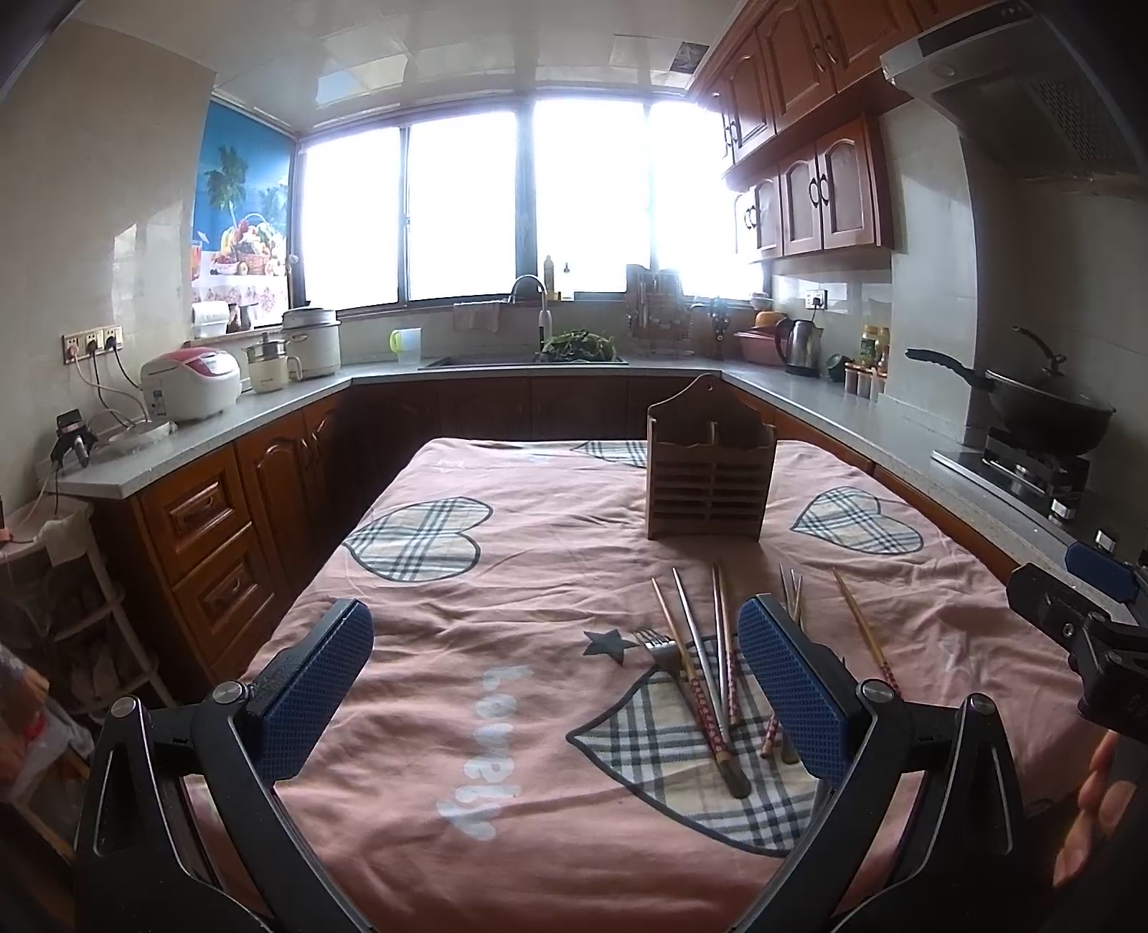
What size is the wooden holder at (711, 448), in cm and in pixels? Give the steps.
Physical size ≈ 19.1 cm
Edges: (711, 374), (711, 534)
Apparent size = 534 - 374 = 160 px
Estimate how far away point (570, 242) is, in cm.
208.3
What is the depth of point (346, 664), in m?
0.089
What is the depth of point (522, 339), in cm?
203.3
